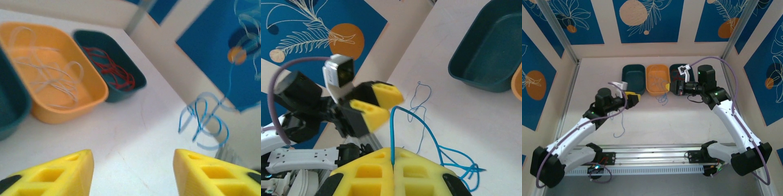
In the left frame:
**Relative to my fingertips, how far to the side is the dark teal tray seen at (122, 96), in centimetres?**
2.5 centimetres to the left.

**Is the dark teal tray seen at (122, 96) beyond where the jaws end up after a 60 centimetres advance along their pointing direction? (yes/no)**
No.

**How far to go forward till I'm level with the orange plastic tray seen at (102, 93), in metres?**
Around 0.275 metres.

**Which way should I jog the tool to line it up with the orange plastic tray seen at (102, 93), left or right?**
Left.

